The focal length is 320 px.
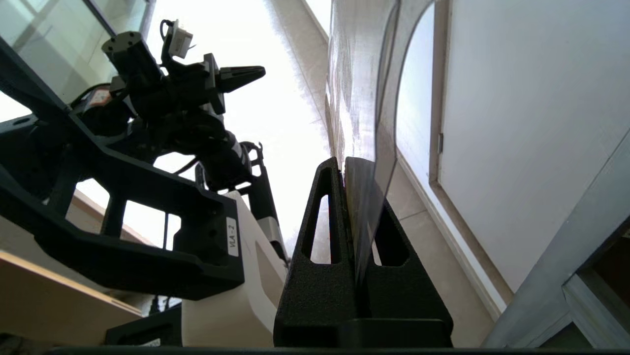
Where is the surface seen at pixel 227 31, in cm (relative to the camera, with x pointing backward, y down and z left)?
(-309.8, -143.3, 87.5)

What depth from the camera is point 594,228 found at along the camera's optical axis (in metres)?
0.30

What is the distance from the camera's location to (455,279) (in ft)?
4.23

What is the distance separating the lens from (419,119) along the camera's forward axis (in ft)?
3.95

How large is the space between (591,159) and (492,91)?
274 millimetres

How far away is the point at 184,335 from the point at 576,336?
457 millimetres

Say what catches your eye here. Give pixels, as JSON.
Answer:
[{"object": "card", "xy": [364, 99]}]

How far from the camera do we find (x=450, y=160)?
45.05 inches

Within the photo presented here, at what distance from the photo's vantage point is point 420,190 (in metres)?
1.51

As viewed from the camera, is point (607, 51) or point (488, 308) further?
point (488, 308)

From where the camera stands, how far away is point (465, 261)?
1.24 m

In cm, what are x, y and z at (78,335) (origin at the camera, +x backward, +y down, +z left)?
(-131.1, 64.8, 99.1)

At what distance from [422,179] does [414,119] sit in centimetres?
31.1

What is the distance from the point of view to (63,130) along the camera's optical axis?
0.21 m

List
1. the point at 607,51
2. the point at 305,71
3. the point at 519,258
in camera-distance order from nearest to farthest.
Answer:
the point at 607,51, the point at 519,258, the point at 305,71

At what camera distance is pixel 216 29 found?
3176 mm

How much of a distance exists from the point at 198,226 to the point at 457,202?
3.717 ft

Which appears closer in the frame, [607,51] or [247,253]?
[247,253]
